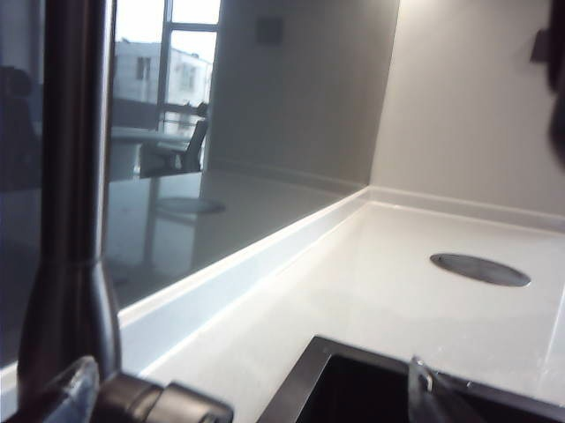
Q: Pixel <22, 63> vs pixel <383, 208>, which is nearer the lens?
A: pixel <22, 63>
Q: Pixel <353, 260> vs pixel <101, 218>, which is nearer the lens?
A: pixel <101, 218>
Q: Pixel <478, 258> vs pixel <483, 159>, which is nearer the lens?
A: pixel <478, 258>
